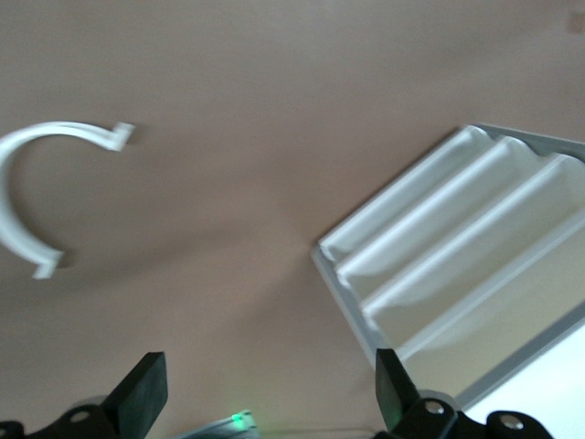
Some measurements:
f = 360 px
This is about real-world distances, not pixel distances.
Between pixel 204,114 and pixel 133,419, the distance is 32.7 cm.
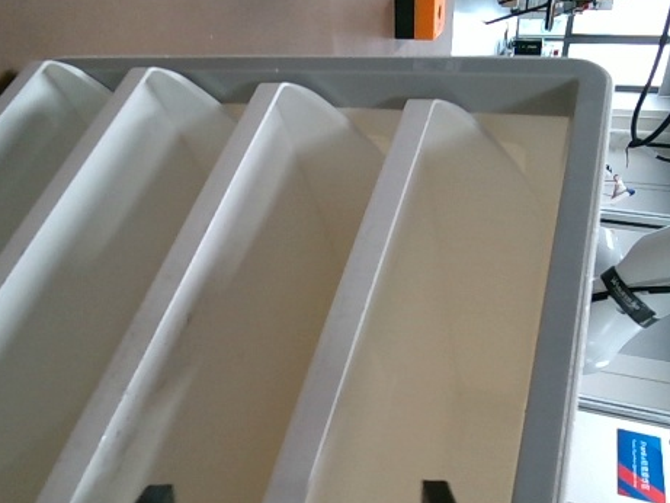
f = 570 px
Between pixel 342,176 and pixel 284,112, the distance is 3.8 cm.
